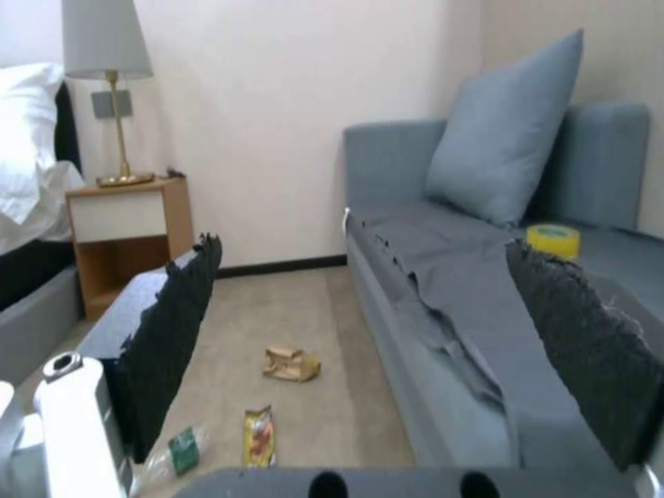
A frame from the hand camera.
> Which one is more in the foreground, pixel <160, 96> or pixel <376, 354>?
pixel <376, 354>
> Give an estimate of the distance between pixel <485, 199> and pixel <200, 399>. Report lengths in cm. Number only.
104.0
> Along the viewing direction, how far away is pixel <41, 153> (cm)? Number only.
140.0
